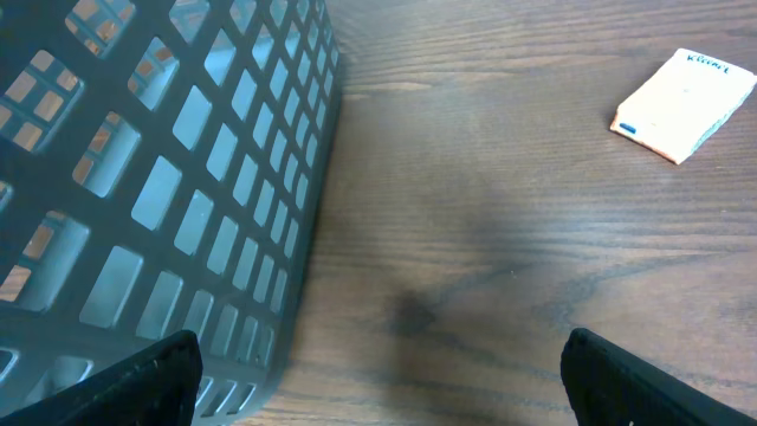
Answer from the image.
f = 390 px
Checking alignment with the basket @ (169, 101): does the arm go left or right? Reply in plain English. From the hand's current position, the basket is to the left.
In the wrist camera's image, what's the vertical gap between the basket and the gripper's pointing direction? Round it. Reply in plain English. The tool-frame vertical offset from the gripper line to the basket comes out to 2 in up.
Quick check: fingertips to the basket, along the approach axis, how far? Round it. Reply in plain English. Along where the gripper points, the separation between its tips and the basket is 3 in.
